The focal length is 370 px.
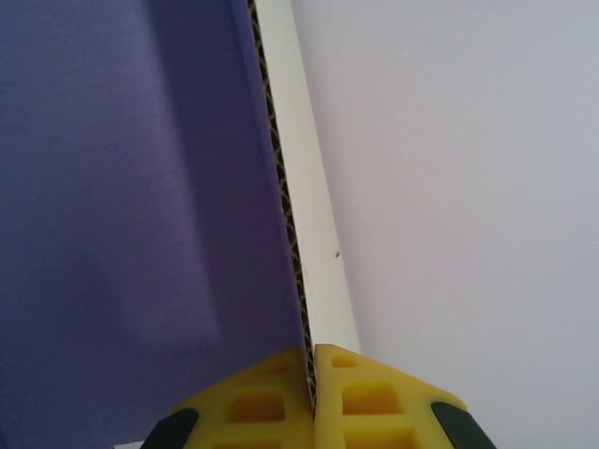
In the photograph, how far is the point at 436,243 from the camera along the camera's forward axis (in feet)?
1.492

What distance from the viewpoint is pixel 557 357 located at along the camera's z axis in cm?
43.7

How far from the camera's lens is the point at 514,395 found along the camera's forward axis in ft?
1.541

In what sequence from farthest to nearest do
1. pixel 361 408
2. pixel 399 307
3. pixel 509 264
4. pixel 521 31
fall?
pixel 399 307
pixel 509 264
pixel 521 31
pixel 361 408

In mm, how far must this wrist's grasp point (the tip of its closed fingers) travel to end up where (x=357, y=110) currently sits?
399

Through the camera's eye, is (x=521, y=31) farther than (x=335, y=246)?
No

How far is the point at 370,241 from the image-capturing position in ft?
1.595

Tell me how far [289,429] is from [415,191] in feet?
1.380

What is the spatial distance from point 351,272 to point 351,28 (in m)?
0.309

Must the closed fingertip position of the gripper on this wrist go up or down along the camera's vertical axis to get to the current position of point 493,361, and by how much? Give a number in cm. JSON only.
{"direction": "down", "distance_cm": 14.2}

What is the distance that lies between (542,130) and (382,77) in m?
0.181

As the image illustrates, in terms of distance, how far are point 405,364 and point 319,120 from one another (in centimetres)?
35.7

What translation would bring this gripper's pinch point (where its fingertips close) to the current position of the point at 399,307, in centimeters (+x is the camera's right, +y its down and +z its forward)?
(13.2, 7.8, 40.2)

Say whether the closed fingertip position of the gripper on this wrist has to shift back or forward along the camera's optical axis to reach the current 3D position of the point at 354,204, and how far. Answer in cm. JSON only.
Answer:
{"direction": "forward", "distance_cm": 38.7}

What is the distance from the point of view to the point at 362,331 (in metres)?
0.528

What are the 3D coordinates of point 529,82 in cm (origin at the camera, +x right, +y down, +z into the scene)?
(23.7, -14.7, 37.6)

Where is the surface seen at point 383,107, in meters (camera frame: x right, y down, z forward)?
(0.098, -0.139, 0.435)

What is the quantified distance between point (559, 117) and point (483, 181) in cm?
9.5

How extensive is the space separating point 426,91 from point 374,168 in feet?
0.347

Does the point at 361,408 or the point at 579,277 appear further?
the point at 579,277

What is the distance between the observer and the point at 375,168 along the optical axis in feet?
1.501

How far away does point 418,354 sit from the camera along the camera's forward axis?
0.504 meters

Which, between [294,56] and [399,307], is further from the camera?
[399,307]

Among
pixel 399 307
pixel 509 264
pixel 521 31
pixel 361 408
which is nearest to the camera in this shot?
pixel 361 408

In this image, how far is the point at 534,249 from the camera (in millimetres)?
416

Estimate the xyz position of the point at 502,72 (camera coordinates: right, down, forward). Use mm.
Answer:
(212, -160, 382)

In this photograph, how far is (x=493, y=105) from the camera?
0.393 metres
